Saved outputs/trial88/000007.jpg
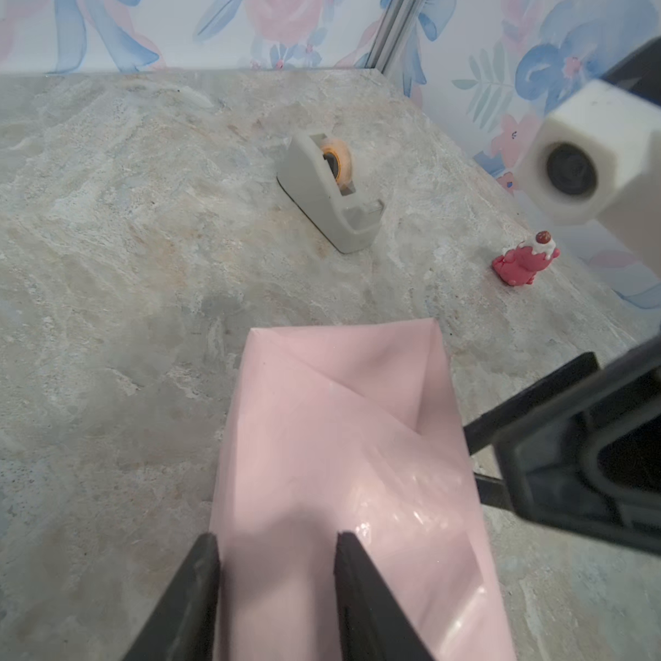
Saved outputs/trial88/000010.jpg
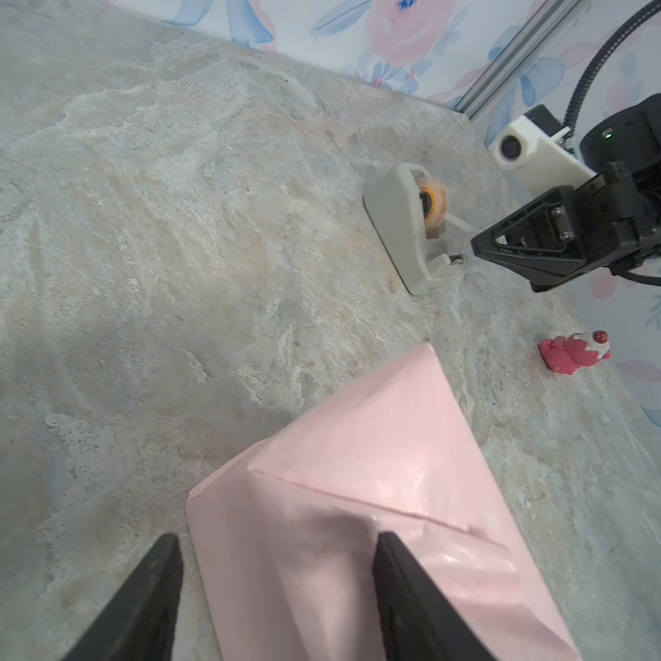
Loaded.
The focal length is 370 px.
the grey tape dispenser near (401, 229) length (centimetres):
12.2
